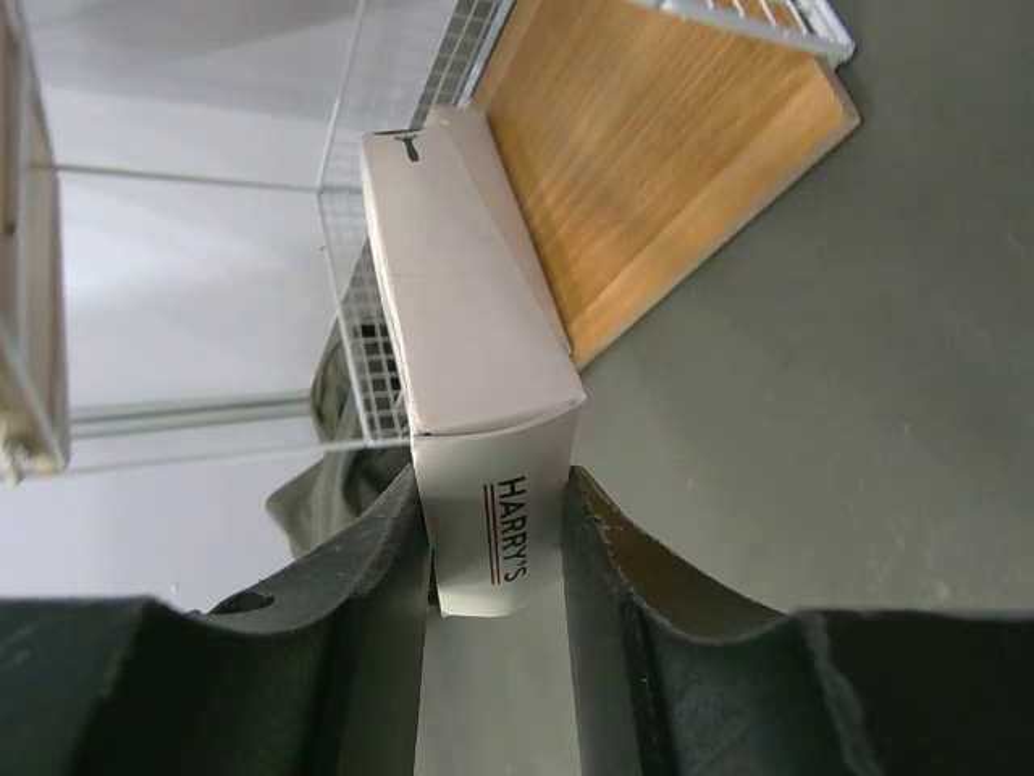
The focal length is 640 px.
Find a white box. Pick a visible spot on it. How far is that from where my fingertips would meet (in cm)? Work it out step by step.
Where the fingertips would meet: pixel (500, 479), depth ~ 14.9 cm
White box: pixel (490, 379), depth ~ 12.0 cm
Ahead = object depth - fingertip depth = 12.0 - 14.9 = -2.9 cm
Right of the fingertips ~ -0.1 cm
Down from the fingertips ~ -2.3 cm
Total distance = sqrt(ahead**2 + right**2 + down**2) = sqrt((-2.9)**2 + (-0.1)**2 + (-2.3)**2) = 3.7 cm
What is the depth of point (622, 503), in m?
0.311
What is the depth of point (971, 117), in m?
0.168
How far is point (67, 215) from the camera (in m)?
0.490
